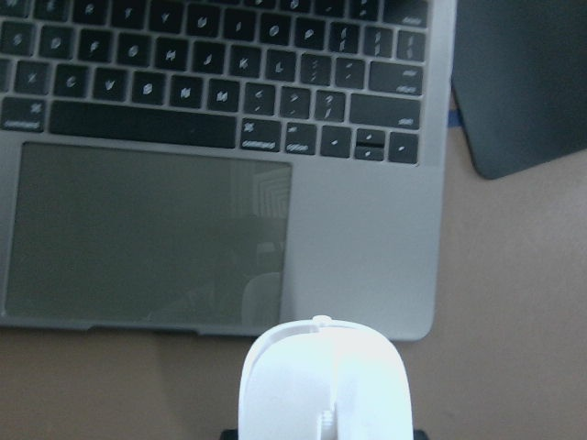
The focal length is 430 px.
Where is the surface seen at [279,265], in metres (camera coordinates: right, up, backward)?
(-0.008, -0.023, -0.226)

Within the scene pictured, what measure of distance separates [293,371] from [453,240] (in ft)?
0.485

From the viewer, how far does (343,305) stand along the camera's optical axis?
0.752ft

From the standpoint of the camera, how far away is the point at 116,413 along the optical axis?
218 millimetres

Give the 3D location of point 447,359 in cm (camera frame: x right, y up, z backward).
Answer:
(8.6, -7.7, -24.0)

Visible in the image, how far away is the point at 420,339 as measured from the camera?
238 millimetres

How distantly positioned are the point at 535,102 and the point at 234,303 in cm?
20.9

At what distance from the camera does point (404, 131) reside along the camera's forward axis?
0.775ft

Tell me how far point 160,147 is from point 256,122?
0.052m

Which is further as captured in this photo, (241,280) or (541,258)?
(541,258)

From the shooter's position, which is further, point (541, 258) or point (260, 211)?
point (541, 258)

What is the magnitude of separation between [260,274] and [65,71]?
0.144 meters

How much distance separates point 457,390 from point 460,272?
0.066 metres

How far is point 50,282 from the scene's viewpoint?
0.698 feet

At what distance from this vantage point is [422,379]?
23.8cm

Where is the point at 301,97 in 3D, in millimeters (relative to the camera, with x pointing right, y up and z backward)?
(4, 67, -230)

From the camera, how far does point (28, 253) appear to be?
0.696 ft

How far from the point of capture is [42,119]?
21.5 centimetres

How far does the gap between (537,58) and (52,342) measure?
1.026 feet

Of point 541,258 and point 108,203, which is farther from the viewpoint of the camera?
point 541,258

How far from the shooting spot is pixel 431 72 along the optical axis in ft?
0.781
